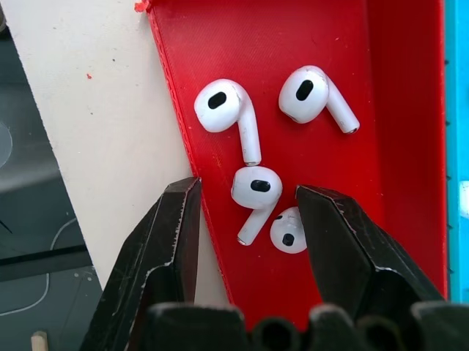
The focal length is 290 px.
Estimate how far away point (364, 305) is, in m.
0.063
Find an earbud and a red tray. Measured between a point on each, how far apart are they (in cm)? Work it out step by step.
Earbud: at (223, 104), depth ≈ 9.3 cm
Red tray: at (378, 49), depth ≈ 10.1 cm
Gap across the image ≈ 5.8 cm
Depth gap = 10.1 − 9.3 = 0.8 cm
Straight-line distance = √(gap across the image² + depth gap²) = √(5.8² + 0.8²) = 5.9 cm
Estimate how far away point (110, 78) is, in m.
0.104
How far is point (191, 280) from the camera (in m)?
0.073
